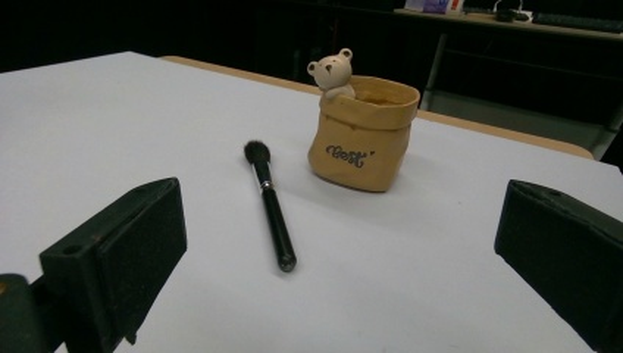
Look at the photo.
the tan sack-shaped pot at <360, 144> span across: 72 mm.
closest to lens, the tan sack-shaped pot at <360, 144> or the black makeup brush at <256, 150>: The tan sack-shaped pot.
